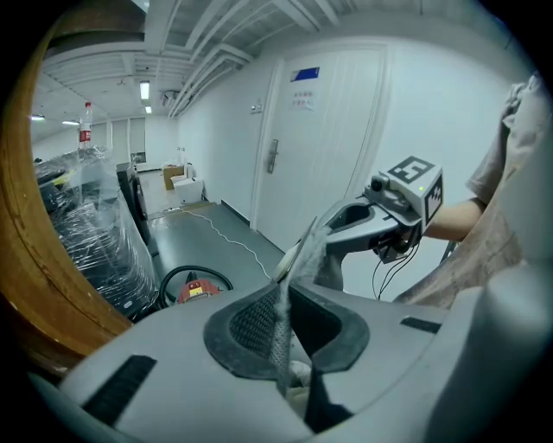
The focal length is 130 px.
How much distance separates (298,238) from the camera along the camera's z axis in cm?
131.5

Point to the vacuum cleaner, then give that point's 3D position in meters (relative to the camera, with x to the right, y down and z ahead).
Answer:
[196,290], at (-0.408, 0.347, 0.533)

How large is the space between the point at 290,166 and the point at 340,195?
1.712 feet

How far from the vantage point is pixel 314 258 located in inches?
5.22

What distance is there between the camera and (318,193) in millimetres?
1037

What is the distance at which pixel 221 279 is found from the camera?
100.1 cm

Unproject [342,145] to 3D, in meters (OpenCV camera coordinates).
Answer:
(0.447, -0.526, 0.799)

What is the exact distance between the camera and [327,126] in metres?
0.819

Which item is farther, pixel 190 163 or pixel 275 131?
pixel 190 163

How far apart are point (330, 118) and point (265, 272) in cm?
143.5

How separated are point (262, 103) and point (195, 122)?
8.708 ft

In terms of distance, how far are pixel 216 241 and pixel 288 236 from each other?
0.850 meters

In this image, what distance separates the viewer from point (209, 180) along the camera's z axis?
2485mm

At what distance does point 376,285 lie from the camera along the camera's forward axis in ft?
2.815

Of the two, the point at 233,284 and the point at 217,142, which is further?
the point at 217,142

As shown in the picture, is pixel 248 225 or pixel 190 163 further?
pixel 190 163

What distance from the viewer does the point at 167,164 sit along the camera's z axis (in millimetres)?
3069

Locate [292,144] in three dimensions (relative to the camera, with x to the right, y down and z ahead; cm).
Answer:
(11.5, -67.4, 105.9)
